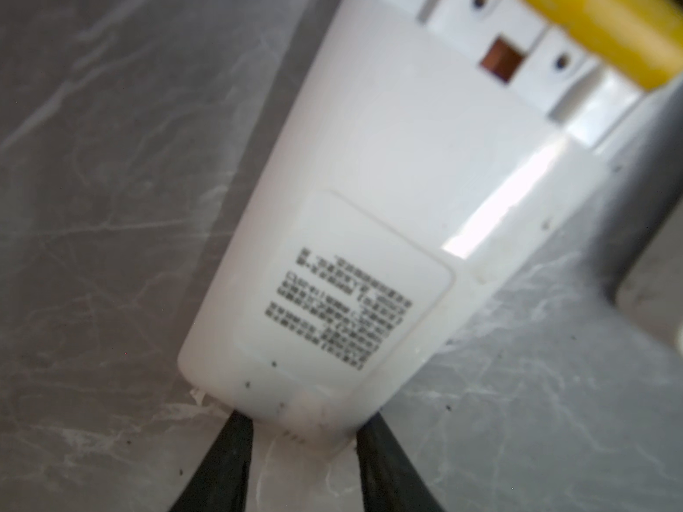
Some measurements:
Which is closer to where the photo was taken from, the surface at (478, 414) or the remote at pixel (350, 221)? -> the remote at pixel (350, 221)
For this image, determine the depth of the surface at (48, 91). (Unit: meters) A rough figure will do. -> It's 0.06 m away.
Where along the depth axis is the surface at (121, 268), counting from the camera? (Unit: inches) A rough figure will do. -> It's 3 in away.
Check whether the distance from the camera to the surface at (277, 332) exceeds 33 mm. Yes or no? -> yes
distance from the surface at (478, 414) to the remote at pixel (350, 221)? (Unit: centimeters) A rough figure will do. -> It comes to 7 cm.
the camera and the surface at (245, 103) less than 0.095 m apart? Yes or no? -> yes
